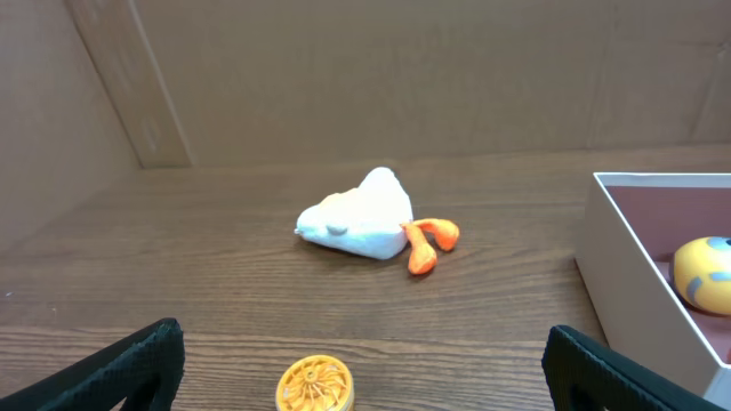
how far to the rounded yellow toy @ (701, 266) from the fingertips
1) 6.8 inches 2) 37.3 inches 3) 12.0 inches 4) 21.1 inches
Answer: 3) 12.0 inches
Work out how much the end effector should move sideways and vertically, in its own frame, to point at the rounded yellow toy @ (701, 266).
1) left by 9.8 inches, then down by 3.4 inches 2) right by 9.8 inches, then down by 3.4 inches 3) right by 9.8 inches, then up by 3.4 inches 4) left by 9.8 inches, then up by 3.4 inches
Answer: 2) right by 9.8 inches, then down by 3.4 inches
